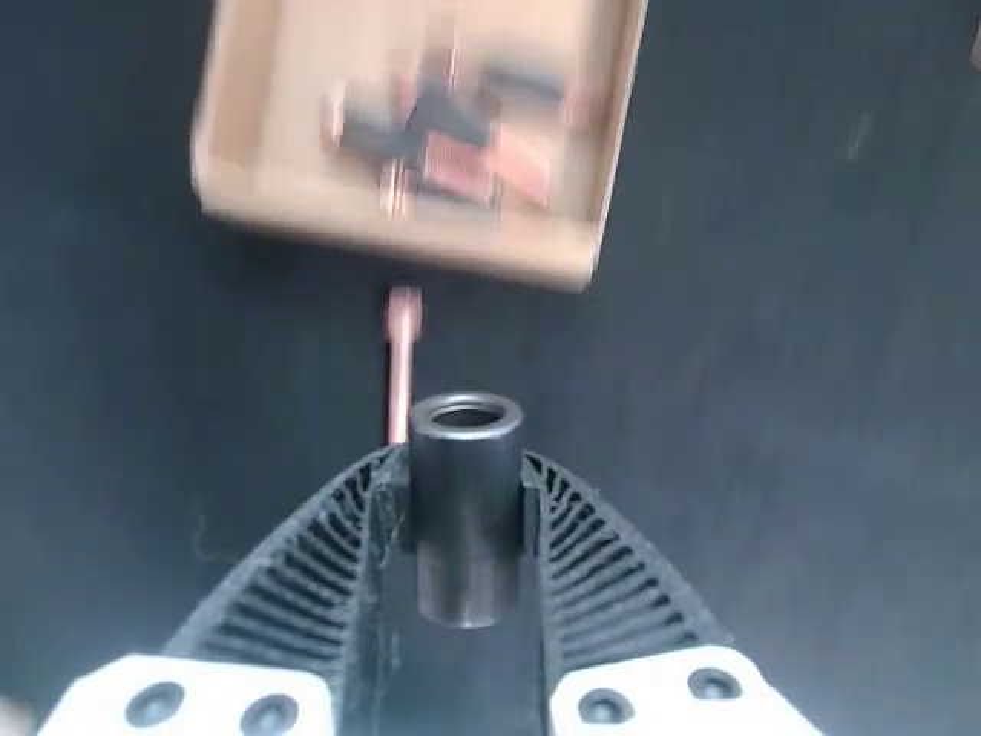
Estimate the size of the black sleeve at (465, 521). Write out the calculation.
Actual span ≈ 4.2 cm
Endpoints: (465, 391), (465, 627)
Apparent span = 627 - 391 = 236 px
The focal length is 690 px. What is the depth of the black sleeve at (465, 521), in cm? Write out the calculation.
Depth = focal length * actual span / apparent span = 690 * 4.2 / 236 = 12.3 cm
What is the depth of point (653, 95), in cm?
31.7
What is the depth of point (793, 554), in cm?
30.1
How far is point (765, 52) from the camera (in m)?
0.315
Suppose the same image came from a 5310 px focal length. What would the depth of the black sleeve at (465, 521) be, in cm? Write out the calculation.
Depth = focal length * actual span / apparent span = 5310 * 4.2 / 236 = 94.5 cm
